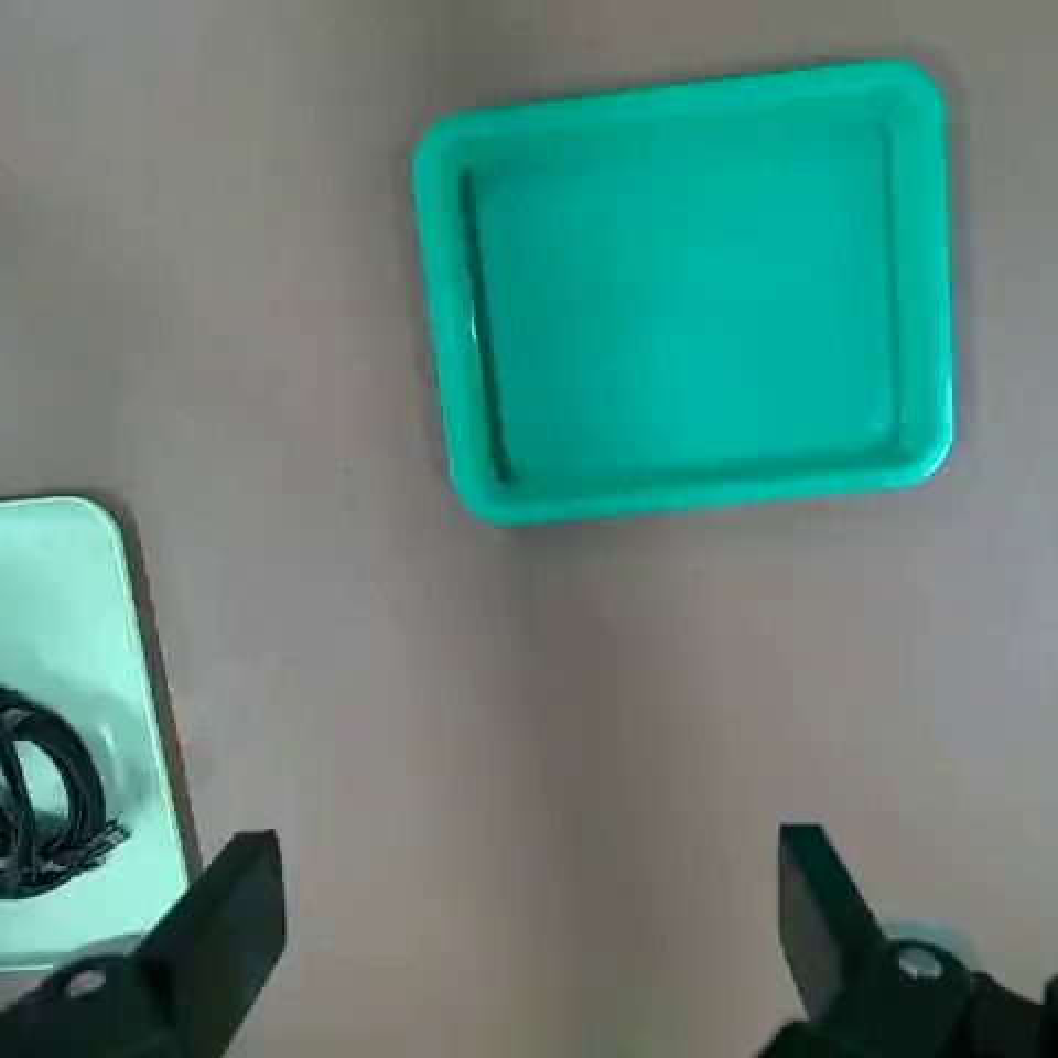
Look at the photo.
Input: Estimate the green tray's real width, not how big it looks in the image. Measure in m.
Output: 0.337
